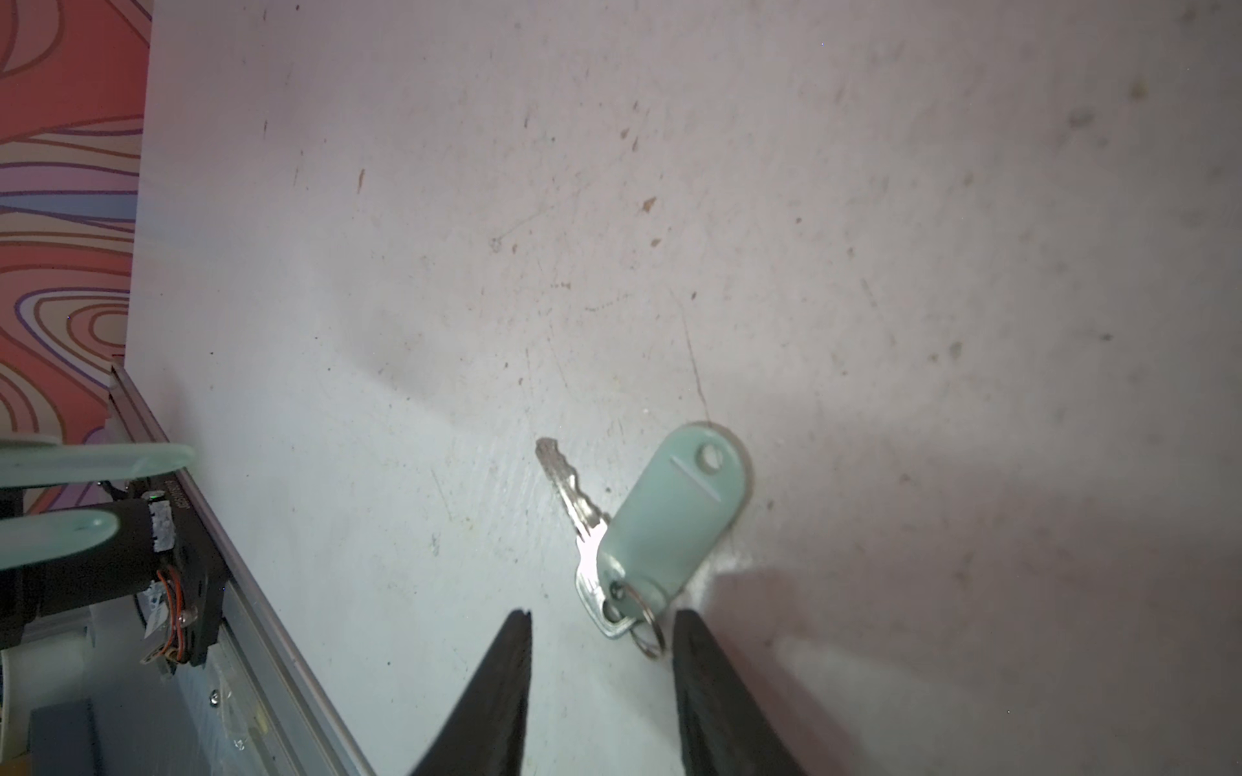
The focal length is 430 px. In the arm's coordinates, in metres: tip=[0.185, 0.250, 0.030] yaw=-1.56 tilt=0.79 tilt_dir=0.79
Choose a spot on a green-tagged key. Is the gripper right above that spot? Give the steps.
Green-tagged key: pixel (577, 496)
Where the gripper would land: (633, 605)
Offset right in the picture ≈ -0.018 m
Offset up in the picture ≈ 0.023 m
Picture right, in the arm's axes = (cos(yaw), sin(yaw)) = (cos(-1.56), sin(-1.56)) = (0.011, -1.000)
Picture up, in the arm's axes = (-sin(yaw), cos(yaw)) = (1.000, 0.011)
Move = offset right × picture right + offset up × picture up = -0.018 × (0.011, -1.000) + 0.023 × (1.000, 0.011) = (0.023, 0.018) m
Target = tip + move = (0.185, 0.250) + (0.023, 0.018) = (0.208, 0.268) m
Distance to move = √(0.023² + 0.018²) = 0.029 m
Lined up (within 0.02 m)? 0.029 ≥ 0.02, so no
